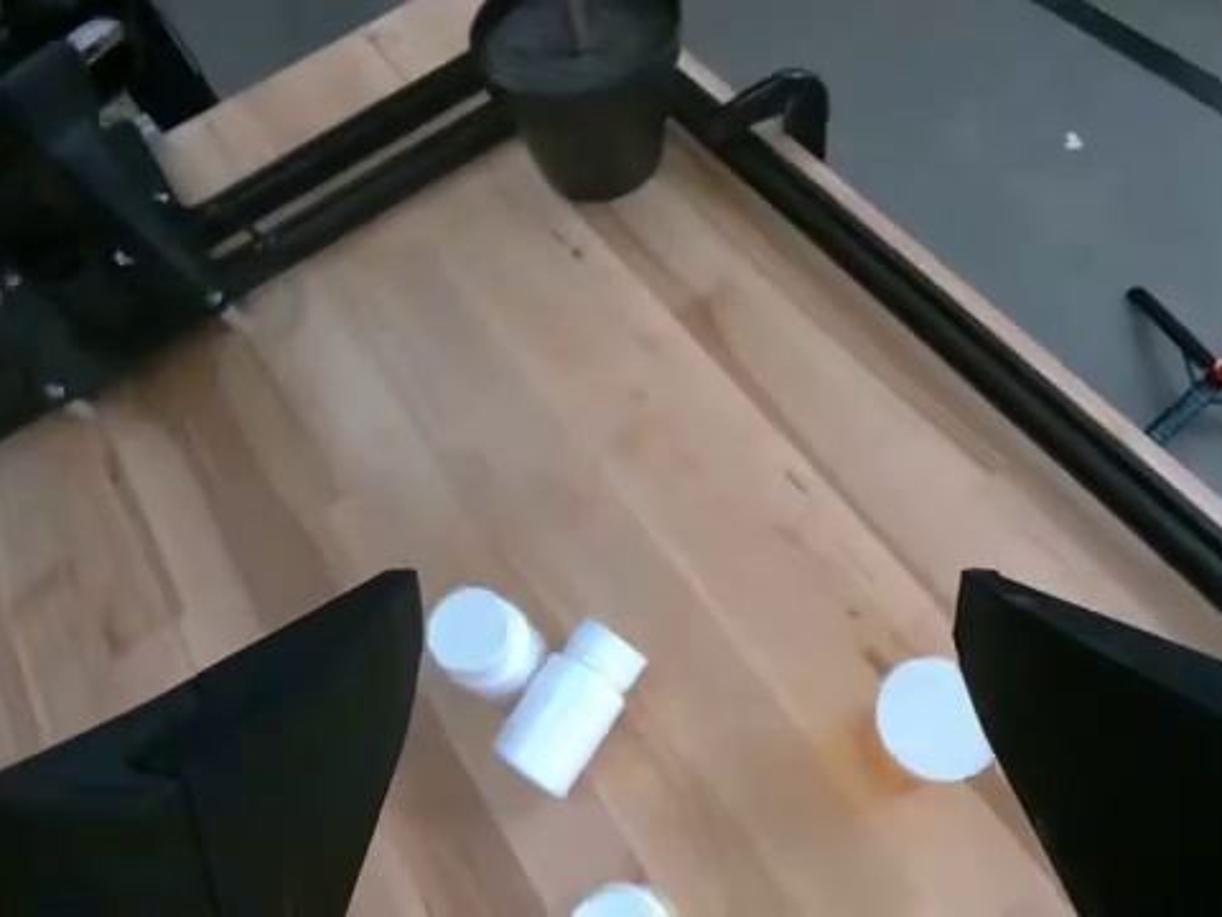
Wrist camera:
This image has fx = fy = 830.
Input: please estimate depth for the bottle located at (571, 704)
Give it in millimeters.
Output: 351 mm
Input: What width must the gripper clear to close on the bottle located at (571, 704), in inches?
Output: 1.5 in
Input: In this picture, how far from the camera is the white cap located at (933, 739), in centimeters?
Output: 30.1 cm
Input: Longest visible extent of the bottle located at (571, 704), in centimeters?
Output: 6.8 cm
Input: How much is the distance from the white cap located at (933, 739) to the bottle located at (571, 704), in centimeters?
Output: 14.4 cm
